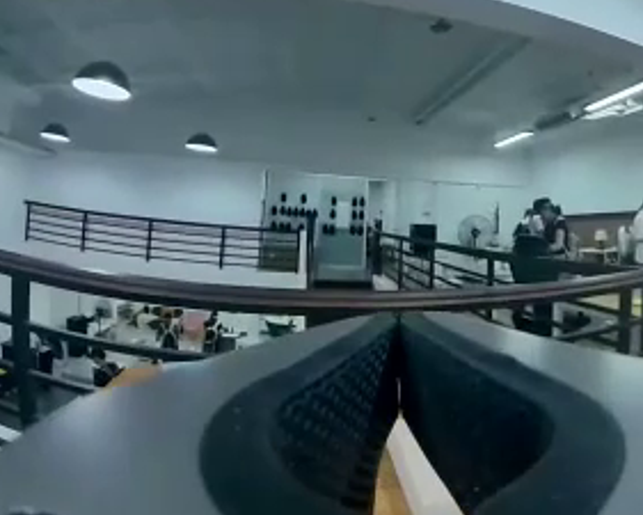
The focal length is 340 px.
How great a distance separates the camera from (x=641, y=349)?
1263 mm

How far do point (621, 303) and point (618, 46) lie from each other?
132.3 cm

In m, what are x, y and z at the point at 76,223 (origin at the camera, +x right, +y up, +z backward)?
(-4.676, 0.383, -6.224)

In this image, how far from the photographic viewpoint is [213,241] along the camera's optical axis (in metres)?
6.521

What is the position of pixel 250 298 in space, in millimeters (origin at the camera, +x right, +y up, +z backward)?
(-217, -129, -1115)

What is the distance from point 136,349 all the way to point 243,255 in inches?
224.68

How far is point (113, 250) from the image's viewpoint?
6396 mm

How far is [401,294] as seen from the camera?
3.834ft

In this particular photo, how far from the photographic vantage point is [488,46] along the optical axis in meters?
3.247

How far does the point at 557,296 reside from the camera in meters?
1.164

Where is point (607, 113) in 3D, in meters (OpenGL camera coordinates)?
(3.792, 1.696, -3.330)

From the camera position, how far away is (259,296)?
1120 mm

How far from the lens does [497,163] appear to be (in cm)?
577.2

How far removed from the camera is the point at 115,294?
43.13 inches

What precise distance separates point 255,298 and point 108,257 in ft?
21.231
